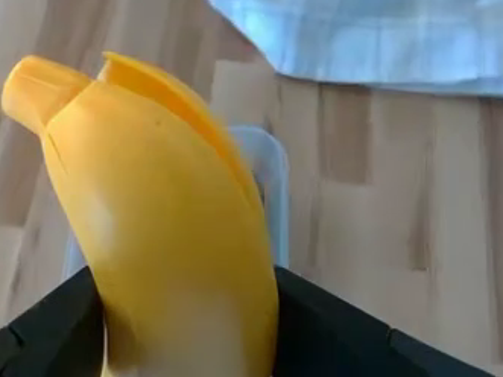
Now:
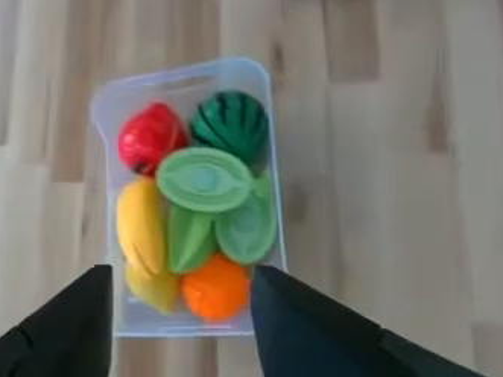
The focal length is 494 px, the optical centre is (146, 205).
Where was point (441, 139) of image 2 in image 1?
[423, 257]
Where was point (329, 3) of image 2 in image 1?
[325, 97]
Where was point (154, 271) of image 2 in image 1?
hidden
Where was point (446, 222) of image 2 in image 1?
hidden
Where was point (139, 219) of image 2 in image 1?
hidden
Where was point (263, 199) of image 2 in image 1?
hidden
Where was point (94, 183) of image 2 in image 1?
[39, 232]
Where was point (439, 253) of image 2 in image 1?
out of view
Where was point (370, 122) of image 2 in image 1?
[355, 226]
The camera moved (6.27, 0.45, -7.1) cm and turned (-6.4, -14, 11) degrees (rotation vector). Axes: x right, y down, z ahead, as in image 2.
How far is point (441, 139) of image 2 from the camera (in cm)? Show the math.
Same point in image 1: (423, 257)
Lens distortion: small
Without the rotation = (423, 257) rotated by (6.4, 14, -11) degrees = (611, 129)
Disparity in x = 611 - 441 = 170 px
Pixels from centre = 611 - 146 = 465 px
Depth = (focal length * move right - pixels from centre * move ahead) / disparity = (494 * 6.27 - 465 * (-7.1)) / 170 = (3097.38 - (-3301.5)) / 170 = 6398.88 / 170 = 37.6 cm
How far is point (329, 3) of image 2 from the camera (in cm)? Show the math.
Same point in image 1: (325, 97)
Lens distortion: small
Without the rotation = (325, 97) rotated by (6.4, 14, -11) degrees = (452, -32)
Disparity in x = 452 - 329 = 123 px
Pixels from centre = 452 - 146 = 306 px
Depth = (focal length * move right - pixels from centre * move ahead) / disparity = (494 * 6.27 - 306 * (-7.1)) / 123 = (3097.38 - (-2172.6)) / 123 = 5269.98 / 123 = 42.8 cm
